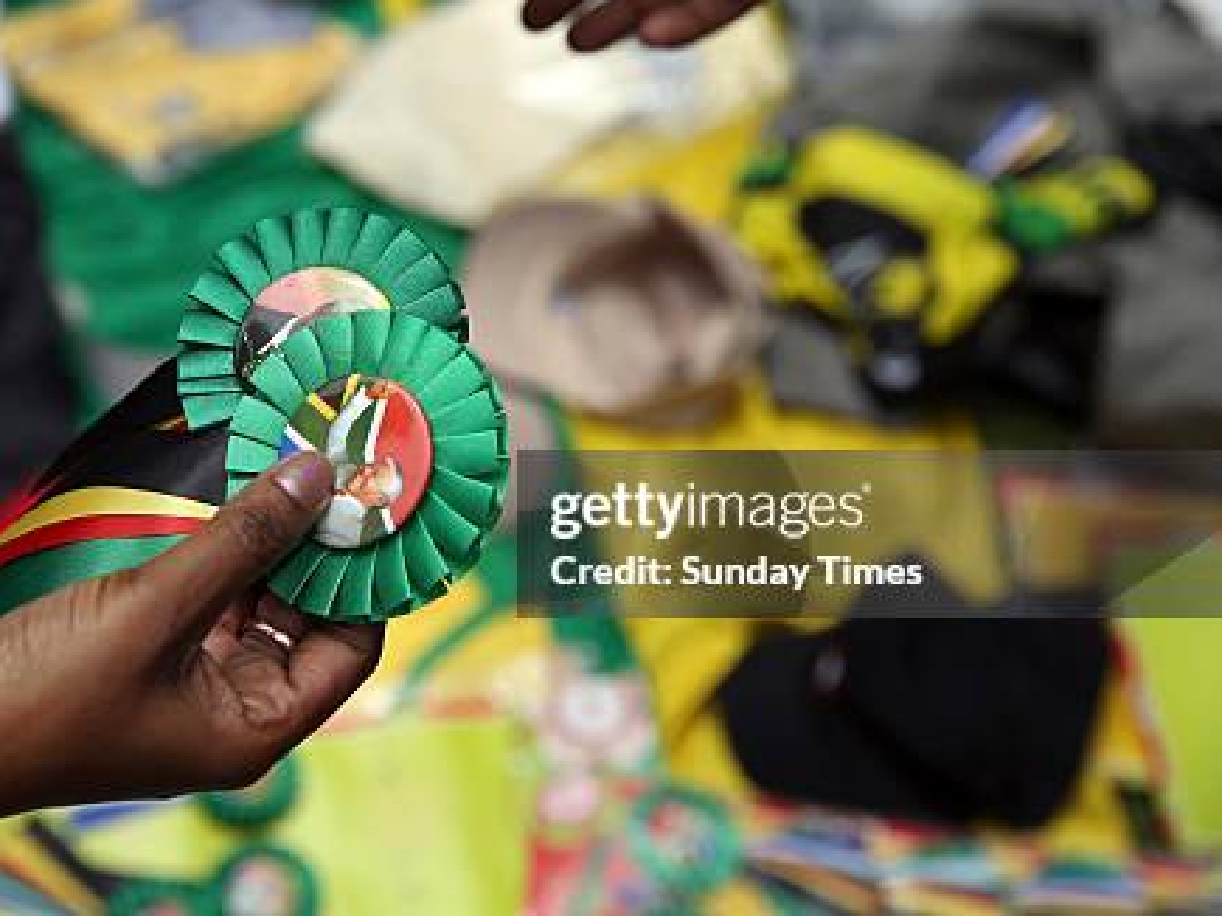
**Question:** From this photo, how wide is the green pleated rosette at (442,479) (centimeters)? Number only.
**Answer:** 7.7

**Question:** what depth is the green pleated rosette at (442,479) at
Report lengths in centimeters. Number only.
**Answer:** 67.4

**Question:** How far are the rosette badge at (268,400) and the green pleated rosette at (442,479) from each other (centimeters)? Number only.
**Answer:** 4.9

